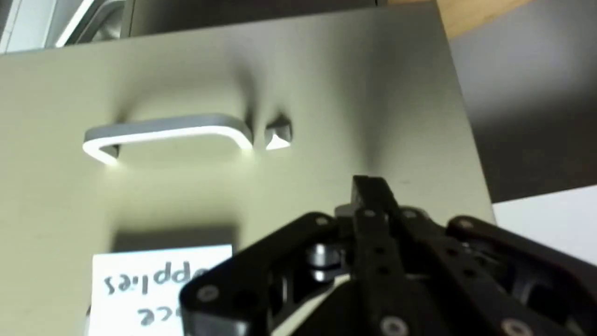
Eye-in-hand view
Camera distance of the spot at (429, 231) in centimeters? 11.5
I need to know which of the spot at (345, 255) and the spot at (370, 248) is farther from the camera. spot at (345, 255)
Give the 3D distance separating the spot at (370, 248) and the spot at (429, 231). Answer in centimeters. 2.9
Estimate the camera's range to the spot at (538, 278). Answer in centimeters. 9.9
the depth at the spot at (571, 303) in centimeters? 9.3
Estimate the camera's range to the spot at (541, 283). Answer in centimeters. 9.9
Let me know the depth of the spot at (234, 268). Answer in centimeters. 9.7
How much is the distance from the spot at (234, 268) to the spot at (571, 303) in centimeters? 9.2
